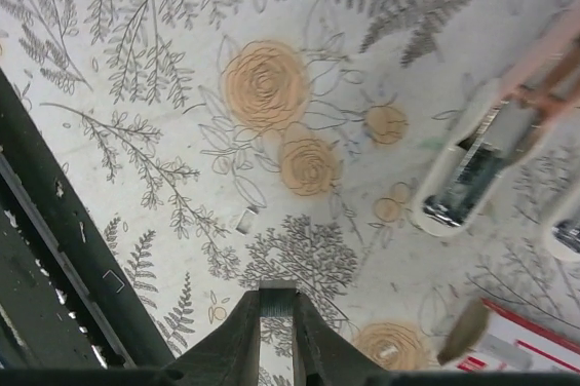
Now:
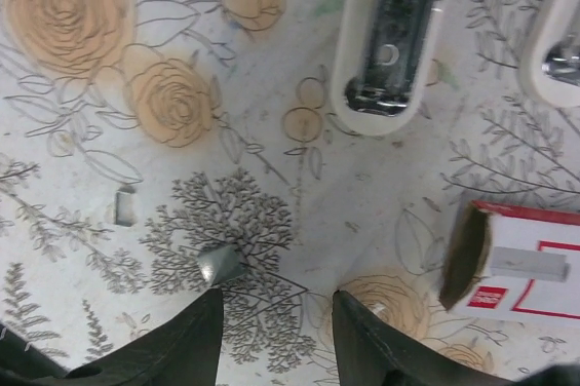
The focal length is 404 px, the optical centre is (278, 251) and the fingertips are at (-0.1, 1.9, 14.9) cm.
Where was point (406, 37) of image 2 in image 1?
[472, 183]
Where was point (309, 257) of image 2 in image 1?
[358, 297]
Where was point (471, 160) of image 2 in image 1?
[489, 271]
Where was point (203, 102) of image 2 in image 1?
[328, 173]
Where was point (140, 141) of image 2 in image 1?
[275, 182]
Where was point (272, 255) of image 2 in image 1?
[333, 287]
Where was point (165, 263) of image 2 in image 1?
[257, 267]
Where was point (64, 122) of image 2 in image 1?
[230, 152]
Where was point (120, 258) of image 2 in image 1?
[227, 252]
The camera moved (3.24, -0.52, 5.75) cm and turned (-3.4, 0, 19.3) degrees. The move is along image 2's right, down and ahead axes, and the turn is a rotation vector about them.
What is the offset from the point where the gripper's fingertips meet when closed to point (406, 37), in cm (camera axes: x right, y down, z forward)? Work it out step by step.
Match in image 1: (472, 183)
Lens distortion: small
Corrected for the turn = (472, 183) rotated by (3.4, 0, -19.3) degrees = (437, 97)
Shift in y = 97 - 37 = 60 px
Pixels from centre = 97 - 251 = -154 px
Depth = (focal length * move down - pixels from centre * move ahead) / shift = (404 * (-0.52) - (-154) * 5.75) / 60 = (-210.08 - (-885.5)) / 60 = 675.42 / 60 = 11.3 cm
Right of the camera = (x - centre x) * depth / focal length = (406 - 278) * 11.3 / 404 = 3.6 cm
Down from the camera = (y - centre y) * depth / focal length = (37 - 251) * 11.3 / 404 = -6.0 cm
From the fingertips = (right, down, depth) - fingertips = (3.6, -6.0, 11.3) - (-0.1, 1.9, 14.9) = (3.7, -7.9, -3.6) cm
Between the fingers? no
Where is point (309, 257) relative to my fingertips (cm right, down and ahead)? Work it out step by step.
Match in image 1: (358, 297)
Lens distortion: small
Corrected for the turn = (358, 297) rotated by (3.4, 0, -19.3) degrees = (364, 244)
Shift in x = 364 - 309 = 55 px
Pixels from centre = 364 - 278 = 86 px
Depth = (focal length * move right - pixels from centre * move ahead) / shift = (404 * 3.24 - 86 * 5.75) / 55 = (1308.96 - 494.5) / 55 = 814.46 / 55 = 14.8 cm
Right of the camera = (x - centre x) * depth / focal length = (309 - 278) * 14.8 / 404 = 1.1 cm
Down from the camera = (y - centre y) * depth / focal length = (257 - 251) * 14.8 / 404 = 0.2 cm
From the fingertips = (right, down, depth) - fingertips = (1.1, 0.2, 14.8) - (-0.1, 1.9, 14.9) = (1.2, -1.7, -0.1) cm
Between the fingers? maybe
